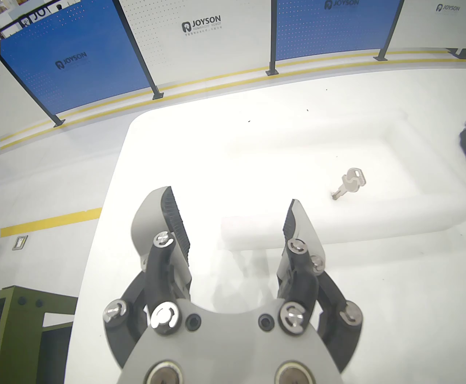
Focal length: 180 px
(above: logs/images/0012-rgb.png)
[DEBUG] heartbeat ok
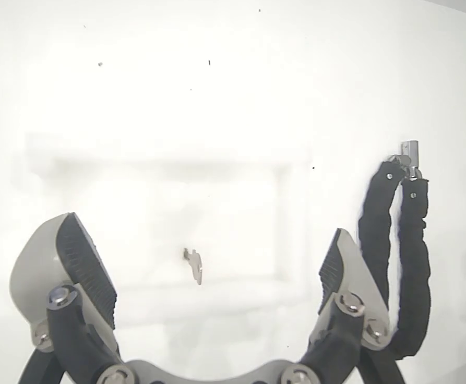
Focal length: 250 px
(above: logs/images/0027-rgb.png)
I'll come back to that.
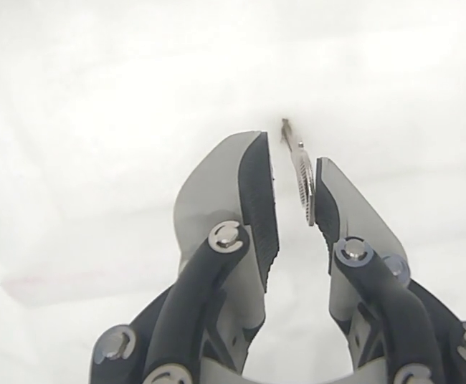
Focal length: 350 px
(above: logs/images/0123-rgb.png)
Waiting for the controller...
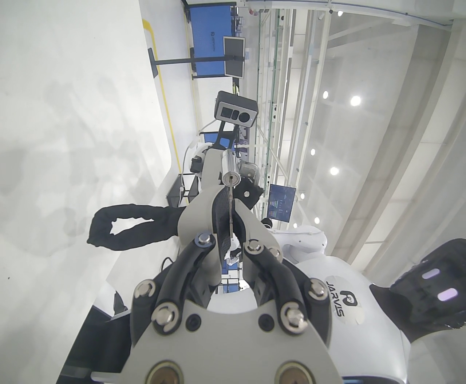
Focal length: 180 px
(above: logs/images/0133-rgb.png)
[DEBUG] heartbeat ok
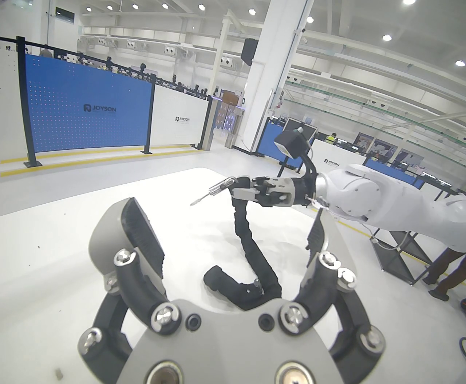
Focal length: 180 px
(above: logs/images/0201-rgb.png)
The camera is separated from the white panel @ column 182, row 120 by 3.18 metres.
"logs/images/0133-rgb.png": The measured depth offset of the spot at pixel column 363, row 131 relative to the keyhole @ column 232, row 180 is 3.13 metres.
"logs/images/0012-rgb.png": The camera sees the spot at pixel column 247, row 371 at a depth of 0.05 metres.
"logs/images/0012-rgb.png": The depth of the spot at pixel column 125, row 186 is 0.25 metres.
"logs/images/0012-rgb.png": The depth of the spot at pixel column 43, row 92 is 1.91 metres.
